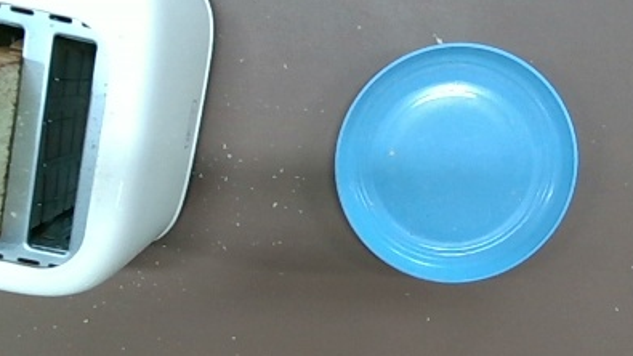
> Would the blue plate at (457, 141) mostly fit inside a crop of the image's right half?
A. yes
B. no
A
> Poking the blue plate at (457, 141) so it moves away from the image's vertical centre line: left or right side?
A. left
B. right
A
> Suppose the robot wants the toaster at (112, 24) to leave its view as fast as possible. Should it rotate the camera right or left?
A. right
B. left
A
